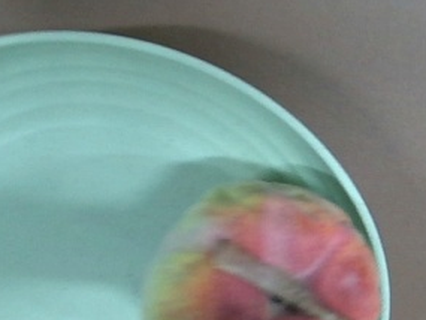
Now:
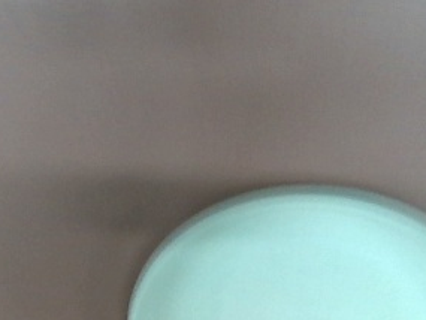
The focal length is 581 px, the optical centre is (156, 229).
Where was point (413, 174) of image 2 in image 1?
out of view
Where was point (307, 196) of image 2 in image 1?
[70, 27]
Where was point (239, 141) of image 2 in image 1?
out of view
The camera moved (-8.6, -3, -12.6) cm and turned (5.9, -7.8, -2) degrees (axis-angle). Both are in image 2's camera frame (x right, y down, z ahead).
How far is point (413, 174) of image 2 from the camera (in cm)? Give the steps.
Same point in image 1: out of view, so can't triangulate
Depth by eye ≈ 31.3 cm
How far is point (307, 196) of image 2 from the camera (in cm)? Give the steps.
Same point in image 1: (70, 27)
Lens distortion: small
With the camera's turn undone = (70, 27) rotated by (-5.9, 7.8, 2) degrees = (157, 92)
Shift in x = 157 - 307 = -150 px
Pixels from centre = 157 - 156 = 1 px
Depth = (focal length × move right - pixels from centre × move ahead) / shift = (581 × (-8.6) - 1 × (-12.6)) / (-150) = (-4996.6 - (-12.6)) / (-150) = -4984 / (-150) = 33.2 cm
